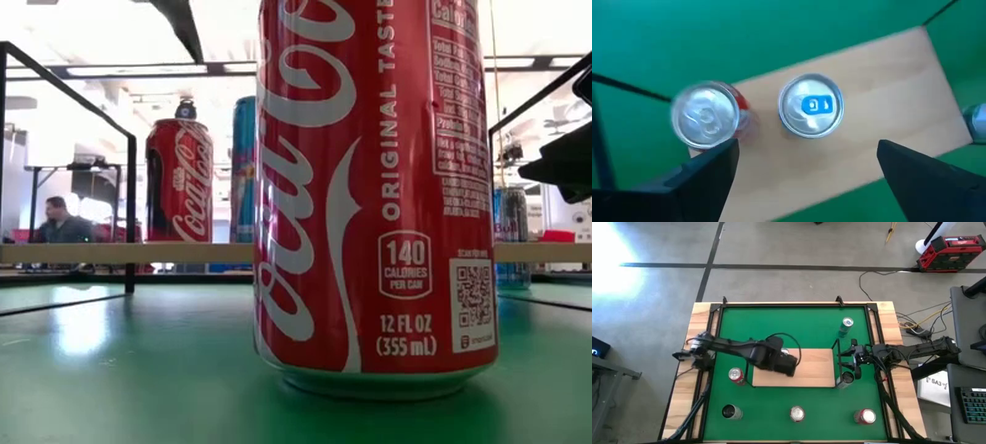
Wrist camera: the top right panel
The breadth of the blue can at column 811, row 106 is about 0.05 m.
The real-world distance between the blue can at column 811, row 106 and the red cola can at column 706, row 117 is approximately 0.09 m.
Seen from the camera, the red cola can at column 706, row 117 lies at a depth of 0.16 m.
